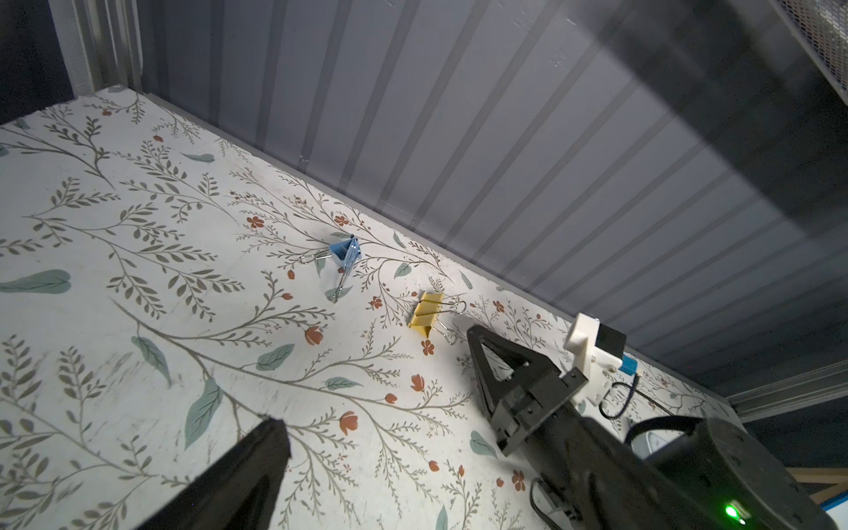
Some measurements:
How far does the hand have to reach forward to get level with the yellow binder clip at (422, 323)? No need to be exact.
~19 cm

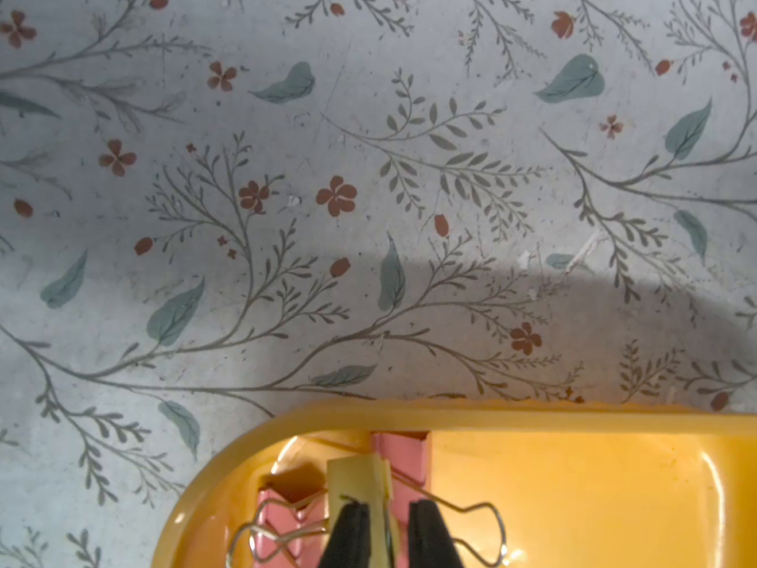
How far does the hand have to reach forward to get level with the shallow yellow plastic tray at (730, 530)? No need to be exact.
~5 cm

